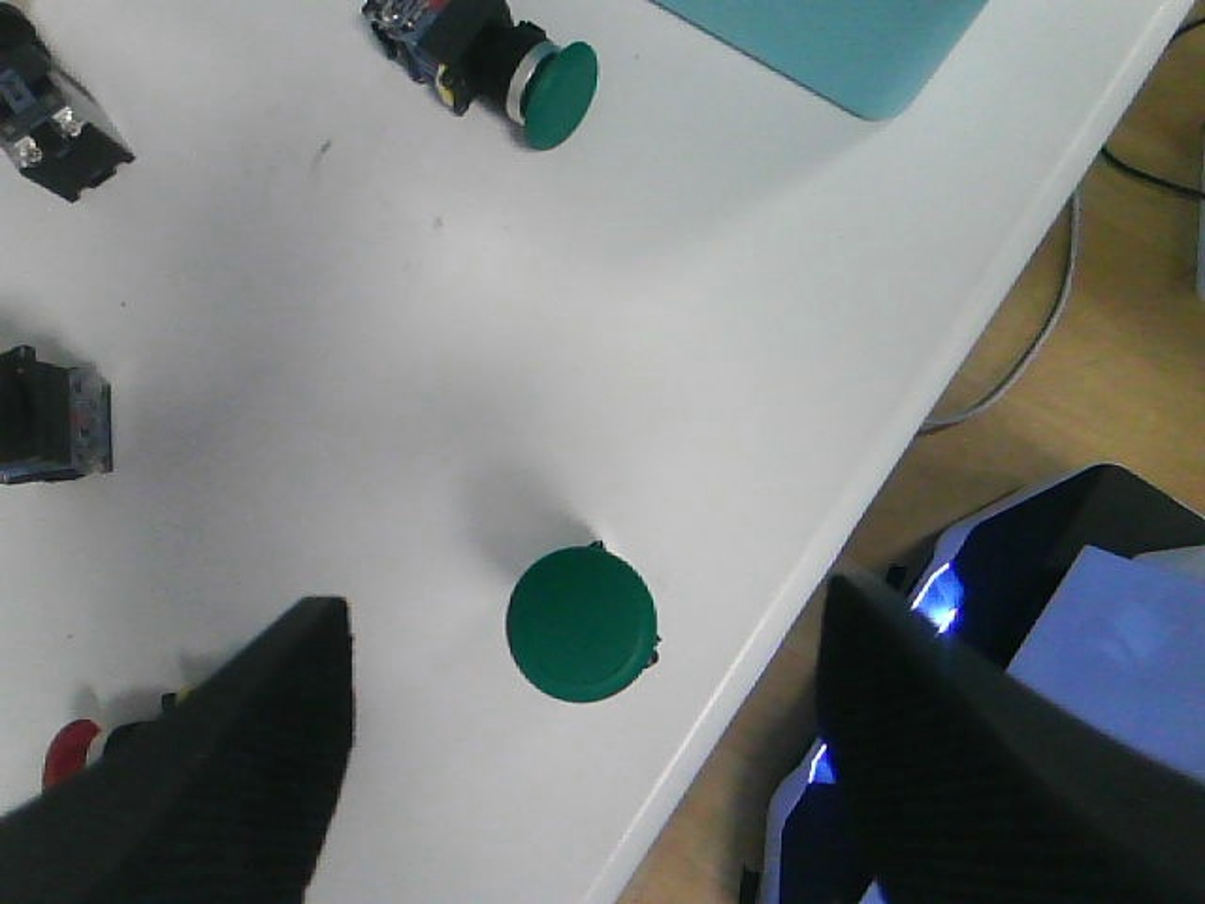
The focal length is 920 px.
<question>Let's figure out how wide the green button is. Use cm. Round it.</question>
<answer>roughly 4 centimetres</answer>
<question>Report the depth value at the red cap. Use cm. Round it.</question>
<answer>roughly 28 centimetres</answer>
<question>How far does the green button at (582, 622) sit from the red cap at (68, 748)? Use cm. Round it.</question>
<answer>roughly 17 centimetres</answer>
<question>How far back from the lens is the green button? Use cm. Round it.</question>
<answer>roughly 23 centimetres</answer>
